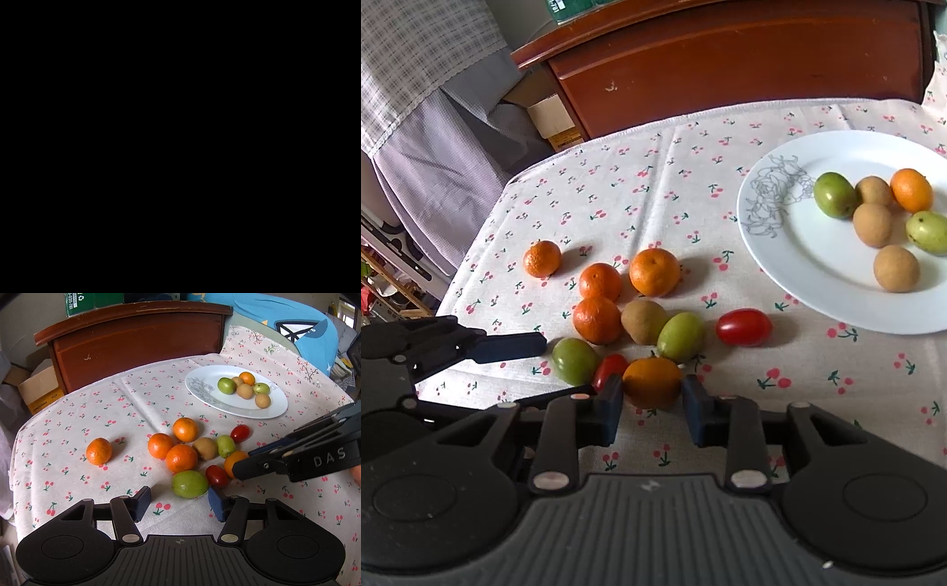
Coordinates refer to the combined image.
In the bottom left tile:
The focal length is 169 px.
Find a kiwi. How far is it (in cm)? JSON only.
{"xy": [205, 448], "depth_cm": 18.2}
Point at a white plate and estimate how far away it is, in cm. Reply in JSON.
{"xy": [237, 404], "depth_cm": 26.7}
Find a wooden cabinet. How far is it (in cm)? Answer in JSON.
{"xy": [135, 338], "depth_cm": 29.9}
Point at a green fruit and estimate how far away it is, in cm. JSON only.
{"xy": [190, 484], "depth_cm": 15.2}
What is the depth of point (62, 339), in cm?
20.7
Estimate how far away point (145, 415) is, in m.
0.25
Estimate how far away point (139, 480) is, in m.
0.18
